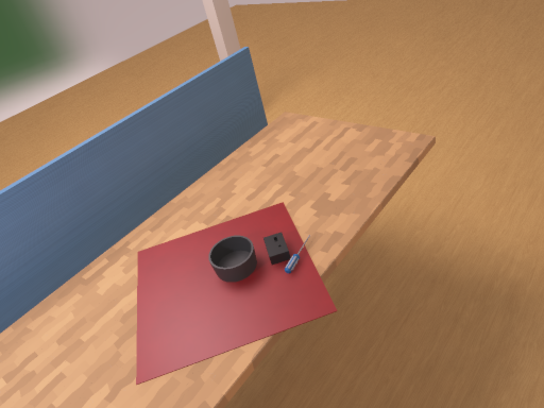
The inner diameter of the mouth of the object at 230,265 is 3.9 inches.
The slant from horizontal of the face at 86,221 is 90°.
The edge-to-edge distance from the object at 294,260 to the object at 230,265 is 2.9 inches.
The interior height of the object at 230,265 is 1.8 inches.
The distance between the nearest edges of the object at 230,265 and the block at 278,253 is 1.1 inches.
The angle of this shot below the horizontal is 37°.
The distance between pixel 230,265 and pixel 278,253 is 5.0 inches.
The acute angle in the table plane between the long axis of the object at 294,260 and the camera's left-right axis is 61°.
